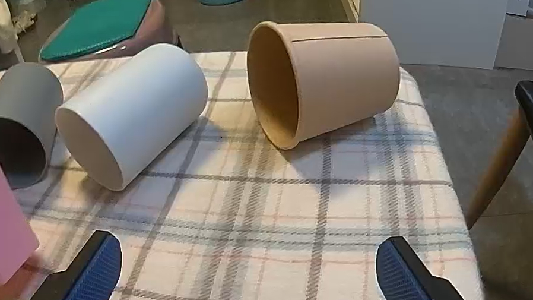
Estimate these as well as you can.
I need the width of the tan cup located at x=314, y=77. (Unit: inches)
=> 2.9 inches.
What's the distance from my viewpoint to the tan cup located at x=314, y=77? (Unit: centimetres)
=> 21.6 centimetres.
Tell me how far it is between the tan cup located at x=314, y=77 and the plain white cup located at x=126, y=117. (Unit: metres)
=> 0.119 metres.
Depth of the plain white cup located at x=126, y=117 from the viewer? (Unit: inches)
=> 8.7 inches.
